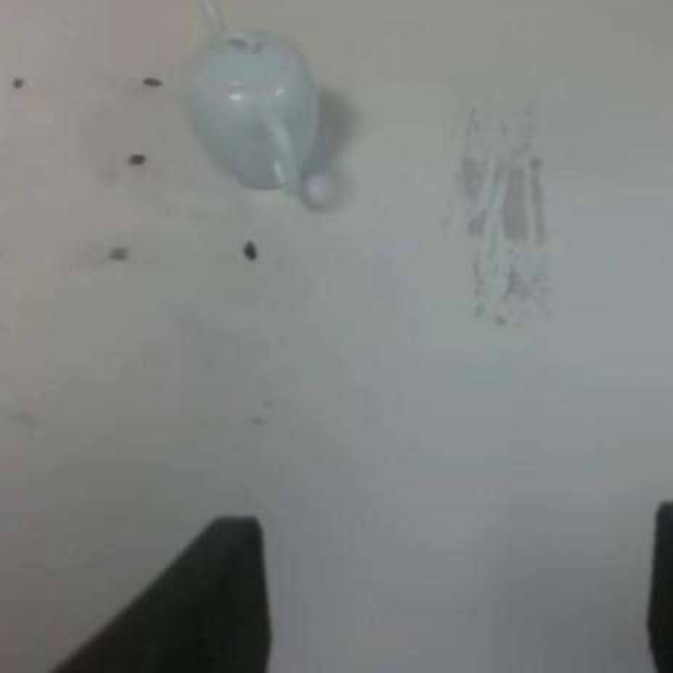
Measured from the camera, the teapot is 44.7 cm away.
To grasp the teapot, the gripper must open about 7.0 cm.
